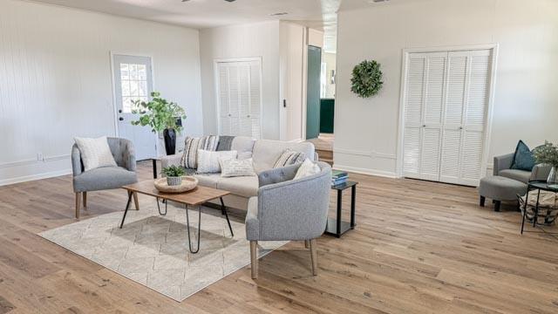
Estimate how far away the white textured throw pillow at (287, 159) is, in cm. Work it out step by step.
Endpoints: (273, 165), (305, 157)
True span ≈ 35.6 cm
Span in the image = sqrt((305 - 273)^2 + (165 - 157)^2) = 33 px
Focal length ≈ 380 px
Distance = focal length * true span / span in the image = 380 * 35.6 / 33 = 409.9 cm
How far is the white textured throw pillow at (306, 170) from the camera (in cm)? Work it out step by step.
Endpoints: (293, 178), (321, 169)
True span ≈ 24.6 cm
Span in the image = sqrt((321 - 293)^2 + (178 - 169)^2) = 29 px
Distance = focal length * true span / span in the image = 380 * 24.6 / 29 = 322.3 cm
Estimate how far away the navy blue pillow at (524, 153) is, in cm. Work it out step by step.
Endpoints: (521, 140), (514, 169)
True span ≈ 38.0 cm
Span in the image = sqrt((521 - 514)^2 + (169 - 140)^2) = 30 px
Distance = focal length * true span / span in the image = 380 * 38.0 / 30 = 481.3 cm
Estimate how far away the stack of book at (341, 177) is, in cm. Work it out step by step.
Endpoints: (332, 177), (348, 177)
True span ≈ 16.3 cm
Span in the image = 348 - 332 = 16 px
Distance = focal length * true span / span in the image = 380 * 16.3 / 16 = 387.1 cm
